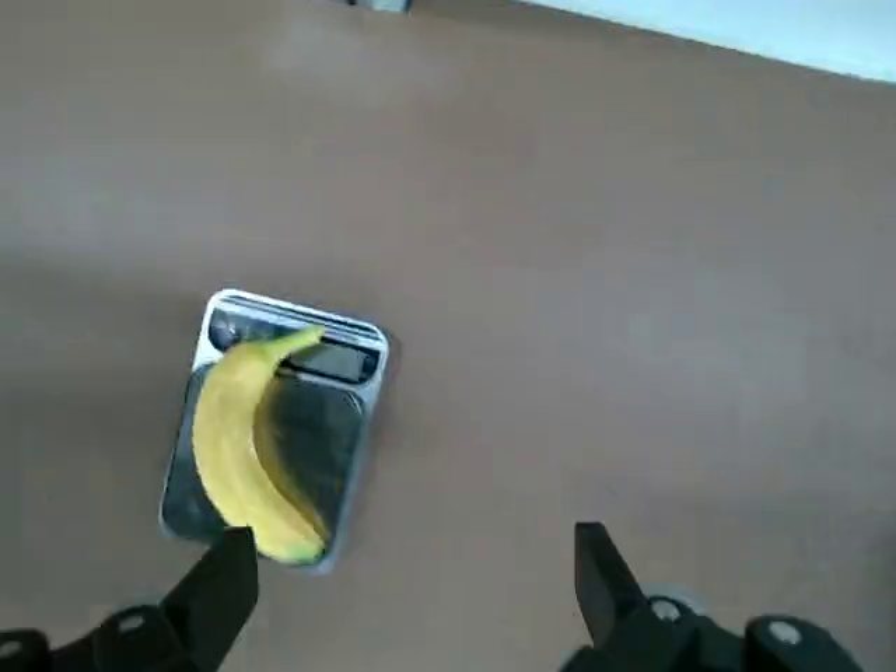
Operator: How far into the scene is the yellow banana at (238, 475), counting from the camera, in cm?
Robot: 37.8 cm
